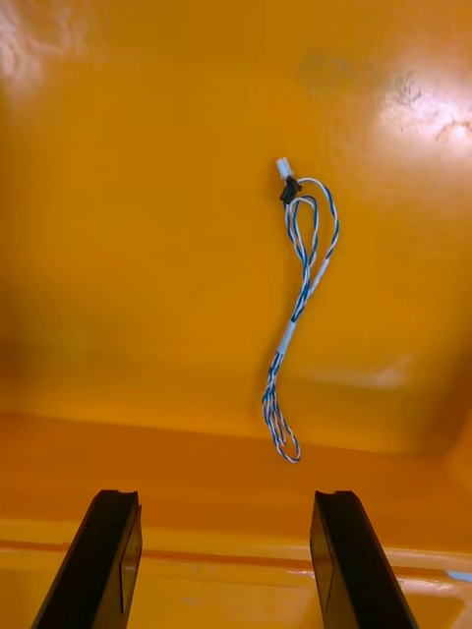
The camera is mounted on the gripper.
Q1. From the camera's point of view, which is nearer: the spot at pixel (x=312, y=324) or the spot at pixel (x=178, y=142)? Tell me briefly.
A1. Going with the spot at pixel (x=178, y=142).

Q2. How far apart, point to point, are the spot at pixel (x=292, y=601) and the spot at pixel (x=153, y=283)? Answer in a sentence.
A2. That's roughly 299mm.

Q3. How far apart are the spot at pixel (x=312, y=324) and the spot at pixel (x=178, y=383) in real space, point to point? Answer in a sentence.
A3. My estimate is 85mm.

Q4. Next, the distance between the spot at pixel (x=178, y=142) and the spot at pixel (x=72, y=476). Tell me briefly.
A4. Approximately 177mm.

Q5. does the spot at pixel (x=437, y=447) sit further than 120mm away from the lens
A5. yes

